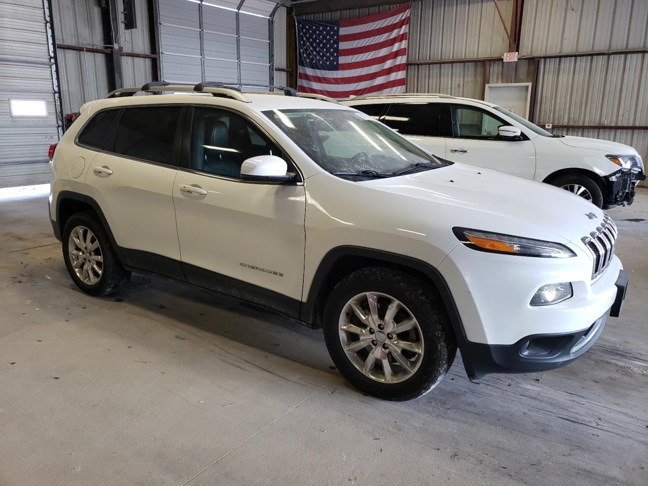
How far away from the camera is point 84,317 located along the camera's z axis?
3.88 meters

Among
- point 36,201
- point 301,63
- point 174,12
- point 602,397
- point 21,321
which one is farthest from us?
point 301,63

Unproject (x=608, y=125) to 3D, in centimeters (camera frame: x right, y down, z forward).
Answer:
(689, -285, 1219)

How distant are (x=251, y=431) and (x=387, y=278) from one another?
1.02 metres

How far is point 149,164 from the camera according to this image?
11.7 feet

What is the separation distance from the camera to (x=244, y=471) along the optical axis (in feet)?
7.27

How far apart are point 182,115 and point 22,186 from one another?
31.5 feet

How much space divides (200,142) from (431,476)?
242cm

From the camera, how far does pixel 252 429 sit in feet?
8.25

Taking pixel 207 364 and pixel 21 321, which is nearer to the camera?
pixel 207 364

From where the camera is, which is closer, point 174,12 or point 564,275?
point 564,275

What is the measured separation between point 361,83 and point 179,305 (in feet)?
40.7

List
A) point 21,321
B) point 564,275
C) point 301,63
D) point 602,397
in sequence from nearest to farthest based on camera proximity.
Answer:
point 564,275 → point 602,397 → point 21,321 → point 301,63

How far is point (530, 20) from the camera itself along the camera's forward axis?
1255 centimetres

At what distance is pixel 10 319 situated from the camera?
151 inches

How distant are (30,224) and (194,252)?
520cm

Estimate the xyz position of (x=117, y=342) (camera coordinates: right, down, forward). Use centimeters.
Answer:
(-142, 69, 347)

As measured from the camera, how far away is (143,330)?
3.67 m

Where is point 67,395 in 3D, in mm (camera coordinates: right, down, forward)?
(-1430, 848, 2803)

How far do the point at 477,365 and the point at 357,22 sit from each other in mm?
14504

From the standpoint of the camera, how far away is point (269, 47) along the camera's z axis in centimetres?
1595

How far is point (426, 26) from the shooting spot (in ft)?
46.5

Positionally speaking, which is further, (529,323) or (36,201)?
(36,201)
